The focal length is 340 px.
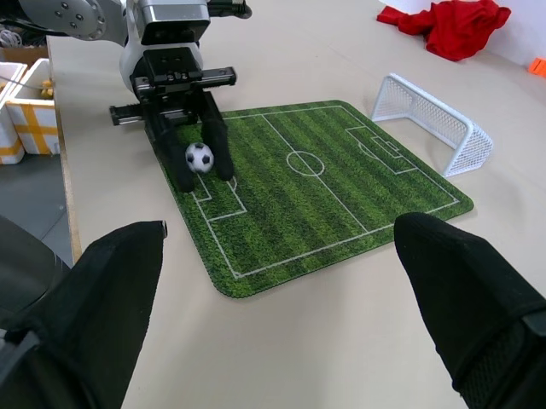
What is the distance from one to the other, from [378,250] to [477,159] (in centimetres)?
17.7

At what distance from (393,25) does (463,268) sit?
83.8 centimetres

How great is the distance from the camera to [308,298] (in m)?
0.198

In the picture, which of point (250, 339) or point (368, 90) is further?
point (368, 90)

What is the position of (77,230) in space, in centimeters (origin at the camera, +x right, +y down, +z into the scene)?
(-12.2, 1.8, 21.1)

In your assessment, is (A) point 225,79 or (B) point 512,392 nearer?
(B) point 512,392

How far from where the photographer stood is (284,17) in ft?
2.177

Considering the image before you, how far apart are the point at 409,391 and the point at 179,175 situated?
0.190m

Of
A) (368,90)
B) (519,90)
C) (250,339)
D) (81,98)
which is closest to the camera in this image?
(250,339)

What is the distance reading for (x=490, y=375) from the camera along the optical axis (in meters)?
0.064

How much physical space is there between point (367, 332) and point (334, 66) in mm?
423

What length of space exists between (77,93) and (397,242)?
0.354m

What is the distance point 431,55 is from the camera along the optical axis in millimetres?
629

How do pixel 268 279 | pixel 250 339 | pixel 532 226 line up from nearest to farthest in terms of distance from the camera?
pixel 250 339
pixel 268 279
pixel 532 226

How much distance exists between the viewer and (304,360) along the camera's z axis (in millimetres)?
171

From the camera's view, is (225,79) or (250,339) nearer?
(250,339)

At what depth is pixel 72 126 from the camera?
29.1 centimetres

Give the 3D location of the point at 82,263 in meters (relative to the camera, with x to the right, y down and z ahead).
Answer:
(-0.039, 0.013, 0.068)

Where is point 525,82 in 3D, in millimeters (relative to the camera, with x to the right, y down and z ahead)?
(462, -217, 595)

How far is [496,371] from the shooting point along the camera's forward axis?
0.204 ft

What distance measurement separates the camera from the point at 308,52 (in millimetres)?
527

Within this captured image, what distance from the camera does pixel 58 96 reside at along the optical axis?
324 millimetres

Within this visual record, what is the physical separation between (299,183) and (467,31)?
23.54 inches
